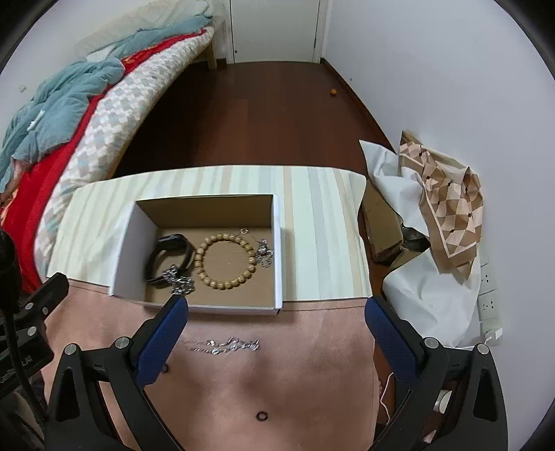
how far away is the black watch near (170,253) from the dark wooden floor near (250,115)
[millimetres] 1114 millimetres
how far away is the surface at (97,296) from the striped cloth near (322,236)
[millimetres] 348 millimetres
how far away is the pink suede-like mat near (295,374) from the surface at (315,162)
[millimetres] 896 millimetres
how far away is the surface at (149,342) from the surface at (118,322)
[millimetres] 239 millimetres
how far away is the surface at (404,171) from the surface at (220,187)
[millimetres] 636 millimetres
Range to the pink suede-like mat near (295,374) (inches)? 8 inches
